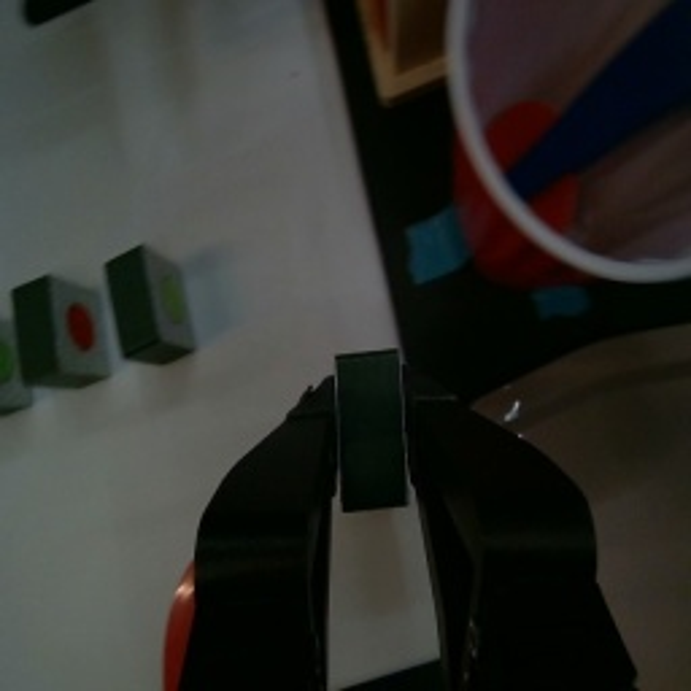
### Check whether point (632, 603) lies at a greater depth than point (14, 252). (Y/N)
N.

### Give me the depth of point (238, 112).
The z-distance from the camera to point (238, 112) is 22.7 centimeters.

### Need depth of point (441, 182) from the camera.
From the lens, point (441, 182) is about 21.4 centimeters away.

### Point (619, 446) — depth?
From the lens, point (619, 446) is about 19.8 centimeters away.

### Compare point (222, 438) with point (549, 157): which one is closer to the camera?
Comparing how far point (222, 438) and point (549, 157) are from the camera, the nearer is point (549, 157).

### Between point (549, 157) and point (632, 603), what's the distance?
In the real scene, point (549, 157) and point (632, 603) are separated by 15.7 centimeters, point to point.

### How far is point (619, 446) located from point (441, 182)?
A string stretched from point (619, 446) to point (441, 182) would measure 12.8 centimeters.

